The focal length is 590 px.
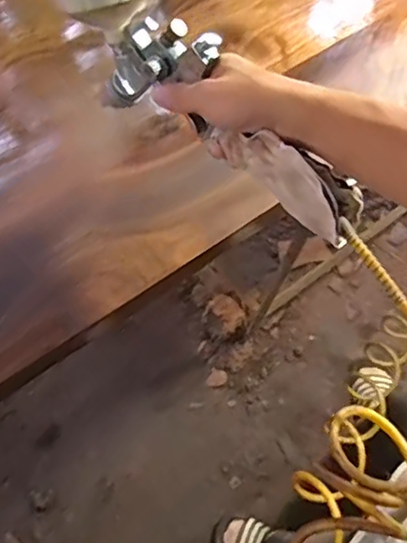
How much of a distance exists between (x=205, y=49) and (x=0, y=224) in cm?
32.8

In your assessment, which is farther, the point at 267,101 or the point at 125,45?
the point at 125,45

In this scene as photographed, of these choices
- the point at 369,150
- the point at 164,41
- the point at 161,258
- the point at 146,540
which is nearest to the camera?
the point at 369,150

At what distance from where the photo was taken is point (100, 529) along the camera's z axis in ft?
4.485

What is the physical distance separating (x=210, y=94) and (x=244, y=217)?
193 millimetres

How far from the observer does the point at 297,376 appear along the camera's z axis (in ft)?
5.030

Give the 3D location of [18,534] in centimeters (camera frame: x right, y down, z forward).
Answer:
(-40.4, 57.0, 135.3)

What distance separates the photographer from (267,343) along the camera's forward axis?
5.071 ft

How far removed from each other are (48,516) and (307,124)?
3.994ft

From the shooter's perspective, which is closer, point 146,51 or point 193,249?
point 146,51

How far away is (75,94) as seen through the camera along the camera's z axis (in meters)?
0.676

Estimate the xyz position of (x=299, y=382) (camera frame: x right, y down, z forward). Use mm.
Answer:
(245, 281, 1526)

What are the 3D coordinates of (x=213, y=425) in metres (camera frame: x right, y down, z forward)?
(0.026, 0.373, 1.476)

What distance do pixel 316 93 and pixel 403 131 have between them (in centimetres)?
6.6

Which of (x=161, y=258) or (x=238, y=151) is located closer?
(x=238, y=151)

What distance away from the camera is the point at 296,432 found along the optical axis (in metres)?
1.471

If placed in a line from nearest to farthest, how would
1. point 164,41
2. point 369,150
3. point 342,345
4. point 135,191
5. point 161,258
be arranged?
1. point 369,150
2. point 164,41
3. point 161,258
4. point 135,191
5. point 342,345

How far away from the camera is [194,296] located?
5.113 feet

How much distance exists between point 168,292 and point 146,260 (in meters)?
0.934

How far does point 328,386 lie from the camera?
60.30 inches

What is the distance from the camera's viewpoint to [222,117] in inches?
17.49

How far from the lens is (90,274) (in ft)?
2.024

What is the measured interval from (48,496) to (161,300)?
518 mm
